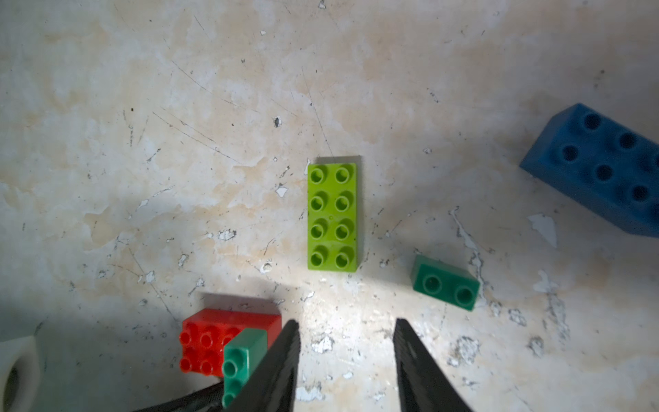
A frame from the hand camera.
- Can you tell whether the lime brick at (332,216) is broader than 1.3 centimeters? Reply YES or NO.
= YES.
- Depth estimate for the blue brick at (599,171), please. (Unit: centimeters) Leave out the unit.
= 11.0
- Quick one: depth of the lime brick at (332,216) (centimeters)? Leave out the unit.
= 14.3
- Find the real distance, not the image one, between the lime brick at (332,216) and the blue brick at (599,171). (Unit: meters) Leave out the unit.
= 0.134
